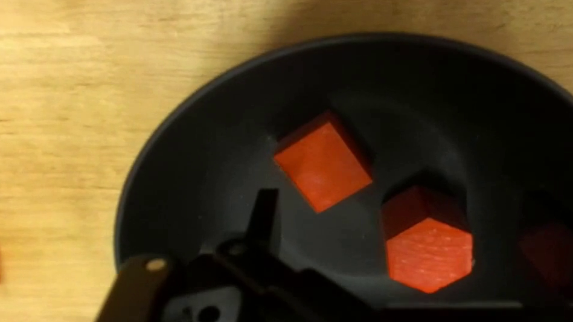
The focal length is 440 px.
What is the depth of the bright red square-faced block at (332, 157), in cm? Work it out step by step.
Physical size ≈ 3.0 cm
Endpoints: (293, 183), (354, 143)
Apparent size = √((354 - 293)² + (183 - 143)²) = 73 px
Distance = focal length · physical size / apparent size = 440 · 3.0 / 73 = 18.1 cm
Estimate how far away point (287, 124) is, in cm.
18.5
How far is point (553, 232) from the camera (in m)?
0.138
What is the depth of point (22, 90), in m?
0.192
